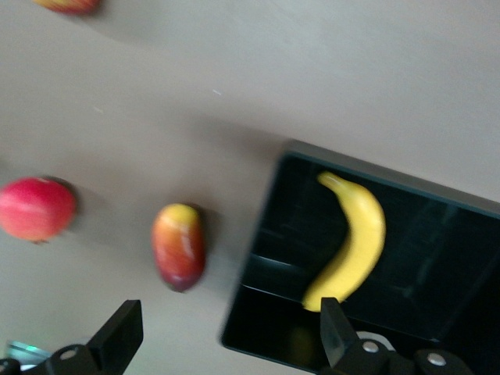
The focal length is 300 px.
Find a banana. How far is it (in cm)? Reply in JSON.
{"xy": [355, 261], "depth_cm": 35.5}
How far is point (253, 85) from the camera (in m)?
0.330
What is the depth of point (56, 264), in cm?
45.0
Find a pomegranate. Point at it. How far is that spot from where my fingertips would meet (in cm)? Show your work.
Where the fingertips would meet: at (233, 305), depth ≈ 16.4 cm
Pomegranate: at (37, 206), depth ≈ 35.0 cm
Forward = object depth - fingertip depth = 35.0 - 16.4 = 18.6 cm
Right of the fingertips ≈ -24.1 cm
Down from the fingertips ≈ -4.4 cm
Total distance = √(forward² + right² + down²) = √(18.6² + (-24.1)² + (-4.4)²) = 30.8 cm
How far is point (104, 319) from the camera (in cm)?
48.3
